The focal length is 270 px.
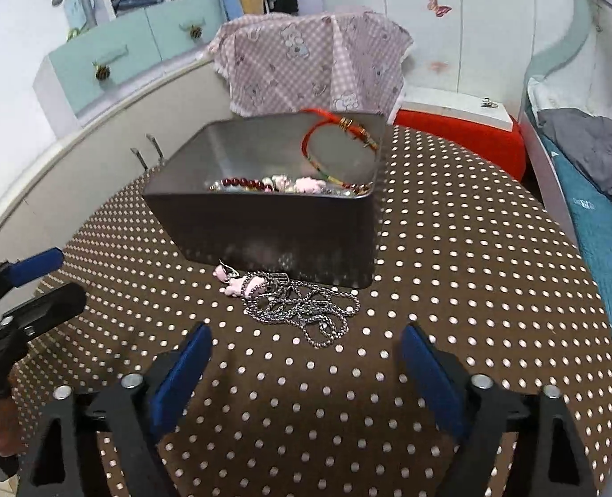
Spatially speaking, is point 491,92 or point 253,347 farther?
point 491,92

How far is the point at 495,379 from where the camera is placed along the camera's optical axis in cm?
10.6

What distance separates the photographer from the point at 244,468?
10.0 centimetres

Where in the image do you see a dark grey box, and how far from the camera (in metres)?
[262,224], 0.135 metres

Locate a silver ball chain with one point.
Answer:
[301,309]

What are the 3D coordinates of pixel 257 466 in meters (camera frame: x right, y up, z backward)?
(-0.023, -0.105, -0.101)

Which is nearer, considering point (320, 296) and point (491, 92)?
point (320, 296)

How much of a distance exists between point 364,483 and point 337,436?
28 mm

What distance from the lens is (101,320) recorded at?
0.563 ft

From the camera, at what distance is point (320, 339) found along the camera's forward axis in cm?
14.2

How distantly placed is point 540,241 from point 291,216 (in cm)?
18.7

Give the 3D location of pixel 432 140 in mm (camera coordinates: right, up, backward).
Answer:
(131, 112, -248)

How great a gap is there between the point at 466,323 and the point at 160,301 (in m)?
0.200

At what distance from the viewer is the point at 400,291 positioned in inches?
6.00

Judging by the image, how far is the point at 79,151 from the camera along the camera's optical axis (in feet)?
1.657

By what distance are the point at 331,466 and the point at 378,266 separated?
11.7 centimetres

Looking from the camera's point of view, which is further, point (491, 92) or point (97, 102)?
point (491, 92)

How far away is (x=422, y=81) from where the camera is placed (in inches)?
47.22

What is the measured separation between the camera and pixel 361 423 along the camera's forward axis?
0.109 metres

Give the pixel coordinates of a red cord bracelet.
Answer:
(338, 141)
